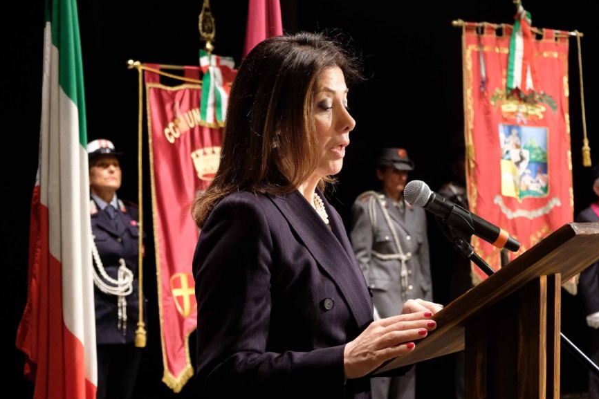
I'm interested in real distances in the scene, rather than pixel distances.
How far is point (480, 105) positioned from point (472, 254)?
8.57 ft

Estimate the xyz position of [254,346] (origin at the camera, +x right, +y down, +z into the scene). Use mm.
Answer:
(-68, 224, 1171)

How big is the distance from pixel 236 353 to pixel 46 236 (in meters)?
1.85

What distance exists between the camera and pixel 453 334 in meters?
1.23

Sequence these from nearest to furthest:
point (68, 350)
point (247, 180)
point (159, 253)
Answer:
1. point (247, 180)
2. point (68, 350)
3. point (159, 253)

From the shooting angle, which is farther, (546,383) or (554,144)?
(554,144)

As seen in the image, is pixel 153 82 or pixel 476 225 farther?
pixel 153 82

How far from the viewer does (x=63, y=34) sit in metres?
2.88

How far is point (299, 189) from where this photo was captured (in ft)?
4.65

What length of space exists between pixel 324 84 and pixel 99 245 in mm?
2941

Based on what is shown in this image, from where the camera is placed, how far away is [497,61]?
414cm

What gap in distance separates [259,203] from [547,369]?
1.68 ft

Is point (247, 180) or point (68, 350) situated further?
point (68, 350)

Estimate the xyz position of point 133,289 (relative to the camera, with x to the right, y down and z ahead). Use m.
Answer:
(-0.89, 0.48, 4.09)

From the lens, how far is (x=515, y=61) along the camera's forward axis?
4.16 m

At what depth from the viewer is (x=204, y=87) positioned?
3890mm

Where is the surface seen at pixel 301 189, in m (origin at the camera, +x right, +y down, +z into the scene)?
(0.00, -0.02, 1.44)

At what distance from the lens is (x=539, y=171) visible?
4.21 metres

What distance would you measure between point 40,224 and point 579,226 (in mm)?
2274

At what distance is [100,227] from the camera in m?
4.10

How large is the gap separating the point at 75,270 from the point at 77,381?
1.32ft

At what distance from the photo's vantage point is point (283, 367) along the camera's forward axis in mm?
1152

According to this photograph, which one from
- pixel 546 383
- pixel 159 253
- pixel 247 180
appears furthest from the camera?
pixel 159 253
